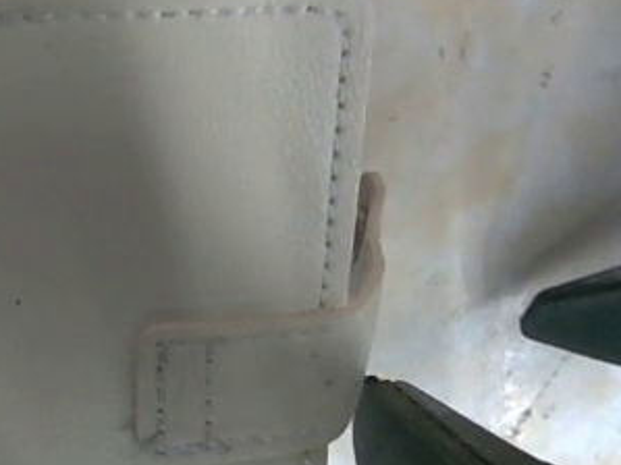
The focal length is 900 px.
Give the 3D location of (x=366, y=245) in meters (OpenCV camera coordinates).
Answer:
(0.007, 0.002, 0.134)

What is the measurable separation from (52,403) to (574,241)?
5.32 inches

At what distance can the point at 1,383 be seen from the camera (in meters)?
0.111

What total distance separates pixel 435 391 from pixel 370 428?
63 mm

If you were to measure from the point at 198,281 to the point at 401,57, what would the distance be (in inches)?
2.90

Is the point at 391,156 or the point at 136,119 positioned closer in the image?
the point at 136,119

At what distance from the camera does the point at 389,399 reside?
14.5 centimetres

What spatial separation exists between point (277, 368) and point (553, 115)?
98mm

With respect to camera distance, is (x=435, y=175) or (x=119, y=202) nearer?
(x=119, y=202)

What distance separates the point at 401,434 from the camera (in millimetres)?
135

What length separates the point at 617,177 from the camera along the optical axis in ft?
0.691

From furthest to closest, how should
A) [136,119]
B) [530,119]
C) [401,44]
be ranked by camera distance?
[530,119], [401,44], [136,119]

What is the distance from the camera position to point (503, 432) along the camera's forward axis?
0.753 feet

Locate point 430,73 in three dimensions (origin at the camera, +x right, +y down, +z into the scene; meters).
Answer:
(0.021, -0.029, 0.173)

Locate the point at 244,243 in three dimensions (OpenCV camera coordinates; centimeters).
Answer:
(-0.8, 0.1, 11.1)

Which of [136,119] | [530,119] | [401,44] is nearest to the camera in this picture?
[136,119]

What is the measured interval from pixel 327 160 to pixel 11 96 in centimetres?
3.8

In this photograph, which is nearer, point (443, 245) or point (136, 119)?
point (136, 119)

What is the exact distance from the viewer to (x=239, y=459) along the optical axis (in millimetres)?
125

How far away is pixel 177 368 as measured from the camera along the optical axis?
0.115 meters

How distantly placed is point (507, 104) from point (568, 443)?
103mm

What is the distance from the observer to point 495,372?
0.219 meters

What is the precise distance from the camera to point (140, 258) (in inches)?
4.23
